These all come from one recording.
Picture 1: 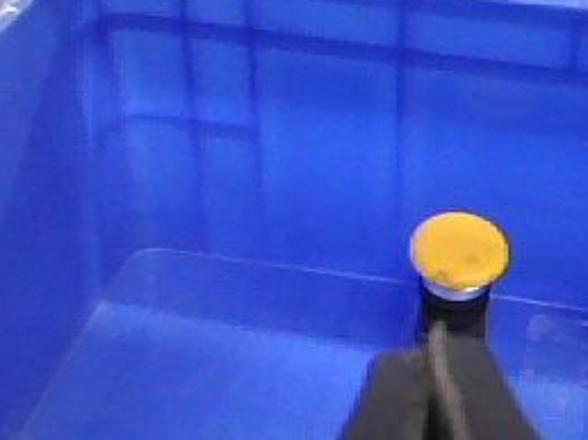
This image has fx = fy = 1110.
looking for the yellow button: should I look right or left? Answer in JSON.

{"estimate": "right"}

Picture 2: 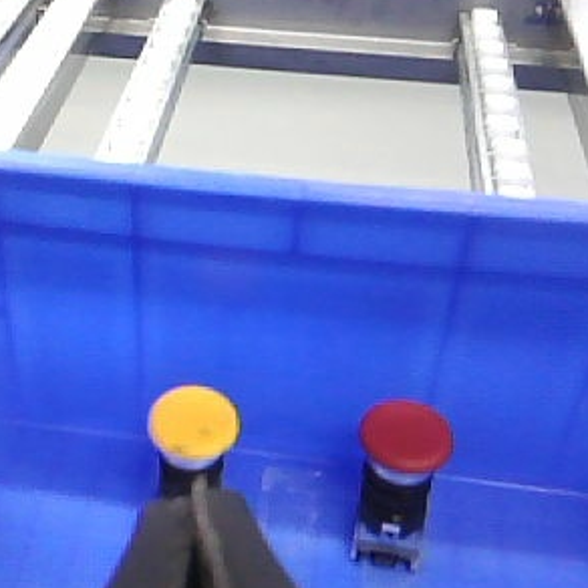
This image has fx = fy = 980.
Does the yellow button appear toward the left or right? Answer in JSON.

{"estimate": "left"}

